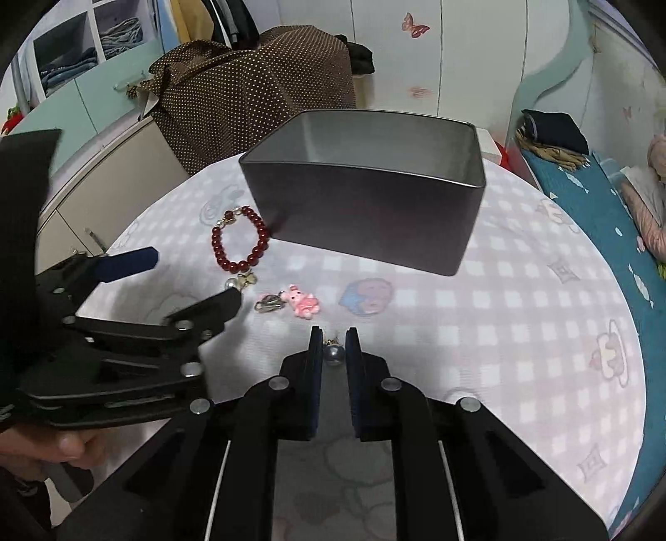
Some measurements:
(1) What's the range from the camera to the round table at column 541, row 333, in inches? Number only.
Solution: 4.6
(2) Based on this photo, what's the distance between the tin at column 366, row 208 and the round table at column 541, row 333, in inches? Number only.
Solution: 5.2
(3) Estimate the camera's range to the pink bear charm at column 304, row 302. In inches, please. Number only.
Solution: 5.9
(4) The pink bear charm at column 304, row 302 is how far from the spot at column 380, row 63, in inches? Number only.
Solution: 49.0
